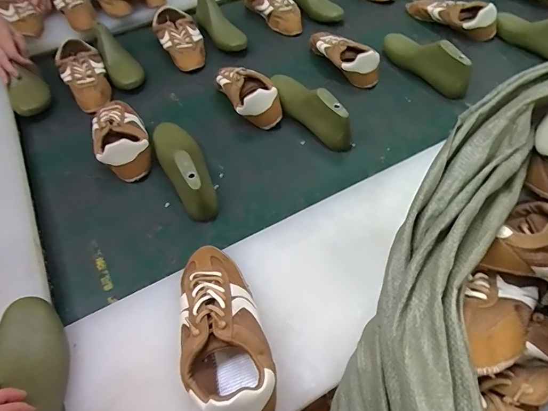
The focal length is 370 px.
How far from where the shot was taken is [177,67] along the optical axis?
0.972 meters

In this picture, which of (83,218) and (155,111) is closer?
(83,218)

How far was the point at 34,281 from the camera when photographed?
566 mm

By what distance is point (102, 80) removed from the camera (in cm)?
86.3

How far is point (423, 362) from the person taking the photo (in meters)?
0.287

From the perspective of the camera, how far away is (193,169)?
626 millimetres

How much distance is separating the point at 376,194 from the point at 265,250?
208 mm

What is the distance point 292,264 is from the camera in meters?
0.575

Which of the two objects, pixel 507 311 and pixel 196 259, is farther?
pixel 196 259

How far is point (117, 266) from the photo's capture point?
60.3cm

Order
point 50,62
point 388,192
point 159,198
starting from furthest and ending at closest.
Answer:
1. point 50,62
2. point 159,198
3. point 388,192

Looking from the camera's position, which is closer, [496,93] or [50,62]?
[496,93]

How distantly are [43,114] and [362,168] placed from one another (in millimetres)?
709

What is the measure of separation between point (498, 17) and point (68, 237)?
1134 mm

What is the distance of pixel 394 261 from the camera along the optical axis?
1.235 feet

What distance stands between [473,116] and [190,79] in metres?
0.734

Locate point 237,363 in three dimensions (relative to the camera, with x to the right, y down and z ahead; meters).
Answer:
(-0.044, 0.193, 0.454)

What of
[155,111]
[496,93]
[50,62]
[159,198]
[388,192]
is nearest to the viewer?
[496,93]

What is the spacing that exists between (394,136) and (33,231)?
27.64 inches

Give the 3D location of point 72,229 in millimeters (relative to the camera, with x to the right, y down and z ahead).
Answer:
(-355, 42, 656)

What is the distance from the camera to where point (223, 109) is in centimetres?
84.0

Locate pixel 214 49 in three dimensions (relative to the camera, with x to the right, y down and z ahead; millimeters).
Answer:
(-155, -408, 975)

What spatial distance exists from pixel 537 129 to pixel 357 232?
271 mm
